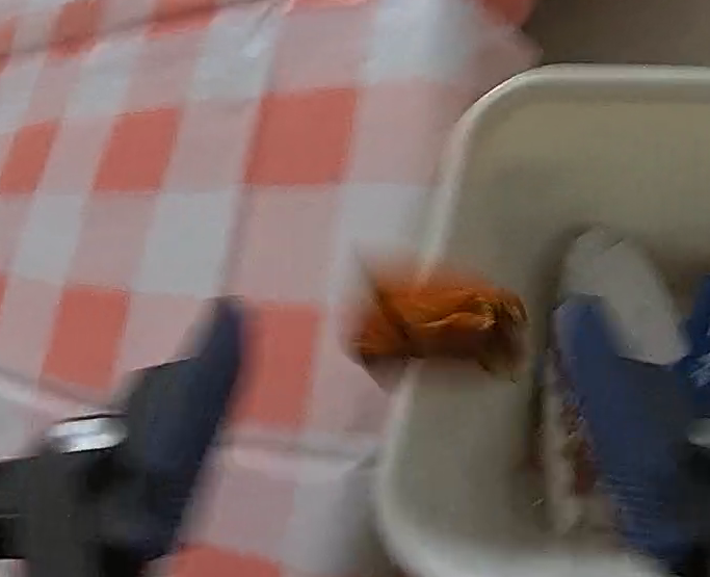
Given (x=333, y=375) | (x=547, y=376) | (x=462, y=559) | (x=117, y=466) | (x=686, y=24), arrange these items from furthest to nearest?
(x=686, y=24), (x=547, y=376), (x=333, y=375), (x=462, y=559), (x=117, y=466)

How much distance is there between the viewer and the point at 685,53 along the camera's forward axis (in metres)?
0.52

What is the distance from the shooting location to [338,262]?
11.09 inches

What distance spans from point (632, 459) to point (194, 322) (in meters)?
0.25

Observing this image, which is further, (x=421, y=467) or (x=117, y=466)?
(x=421, y=467)

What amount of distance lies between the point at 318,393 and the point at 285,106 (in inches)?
5.93

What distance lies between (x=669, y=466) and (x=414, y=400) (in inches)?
6.81

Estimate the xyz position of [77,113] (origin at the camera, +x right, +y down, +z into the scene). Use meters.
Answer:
(-0.192, -0.110, 0.397)

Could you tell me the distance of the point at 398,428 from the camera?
245mm

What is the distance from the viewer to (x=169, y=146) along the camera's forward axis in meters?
0.35

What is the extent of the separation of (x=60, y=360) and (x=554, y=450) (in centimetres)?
29.5

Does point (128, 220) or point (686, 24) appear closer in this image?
point (128, 220)

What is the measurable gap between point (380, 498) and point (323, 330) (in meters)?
0.08

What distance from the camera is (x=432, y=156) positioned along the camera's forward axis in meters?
0.28

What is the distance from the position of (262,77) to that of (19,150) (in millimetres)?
209

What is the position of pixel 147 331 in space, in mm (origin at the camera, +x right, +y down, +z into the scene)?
(-104, 24, 312)

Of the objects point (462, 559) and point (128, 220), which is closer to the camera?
point (462, 559)

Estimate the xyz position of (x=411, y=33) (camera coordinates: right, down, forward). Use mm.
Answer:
(28, -129, 308)

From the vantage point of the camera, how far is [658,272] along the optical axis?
1.313 feet

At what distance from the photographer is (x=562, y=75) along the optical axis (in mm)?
264

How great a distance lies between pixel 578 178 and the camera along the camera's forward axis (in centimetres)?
32.0

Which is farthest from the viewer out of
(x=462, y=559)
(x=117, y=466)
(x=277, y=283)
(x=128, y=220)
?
(x=128, y=220)

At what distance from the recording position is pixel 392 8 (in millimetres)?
318
